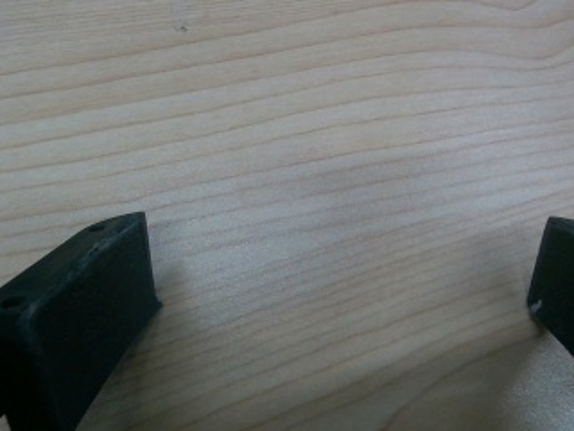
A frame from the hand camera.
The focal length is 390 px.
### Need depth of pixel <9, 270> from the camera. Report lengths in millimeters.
Somewhere near 102mm.

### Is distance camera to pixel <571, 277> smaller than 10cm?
Yes.

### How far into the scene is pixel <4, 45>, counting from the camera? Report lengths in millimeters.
It's 136mm away.

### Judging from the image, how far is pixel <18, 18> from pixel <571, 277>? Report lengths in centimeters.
Estimated: 18.4cm.

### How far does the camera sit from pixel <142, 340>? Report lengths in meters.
0.094m from the camera.

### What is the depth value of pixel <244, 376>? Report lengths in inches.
Roughly 3.5in.

